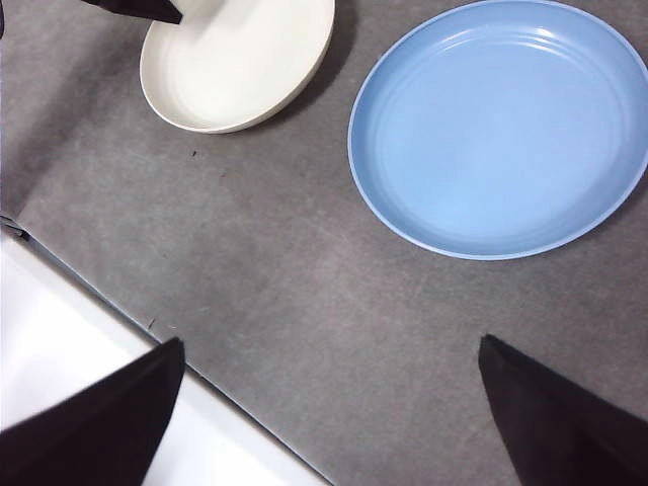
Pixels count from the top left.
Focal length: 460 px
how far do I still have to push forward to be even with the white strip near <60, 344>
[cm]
24.4 centimetres
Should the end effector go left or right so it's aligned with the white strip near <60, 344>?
left
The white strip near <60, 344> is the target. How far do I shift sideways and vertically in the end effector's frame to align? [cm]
left by 24.2 centimetres, then down by 16.1 centimetres
